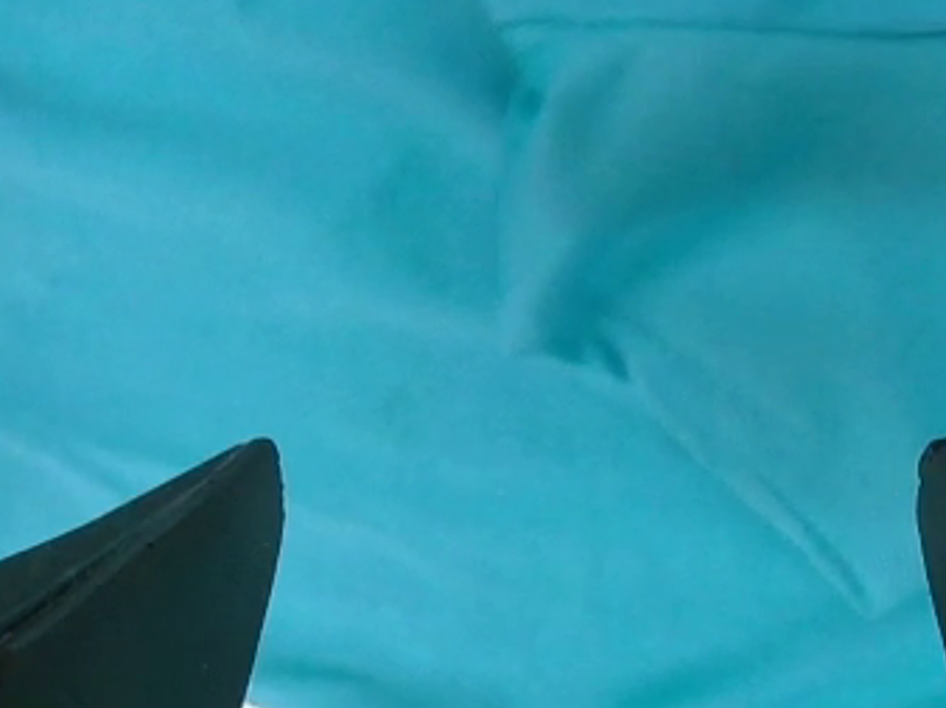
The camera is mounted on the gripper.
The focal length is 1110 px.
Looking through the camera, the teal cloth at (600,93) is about 8.6 inches away.
